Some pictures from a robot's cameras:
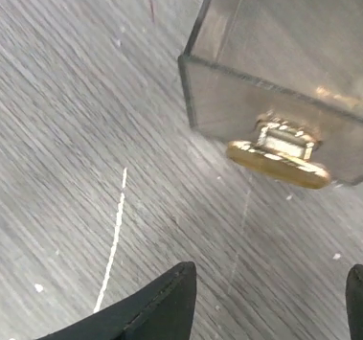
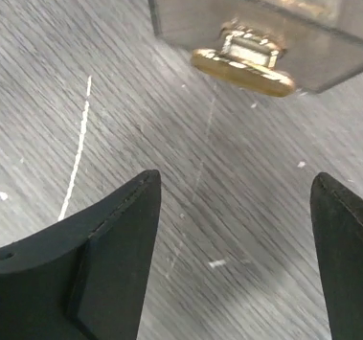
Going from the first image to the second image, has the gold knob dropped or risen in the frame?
risen
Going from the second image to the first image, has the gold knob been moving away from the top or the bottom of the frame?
the top
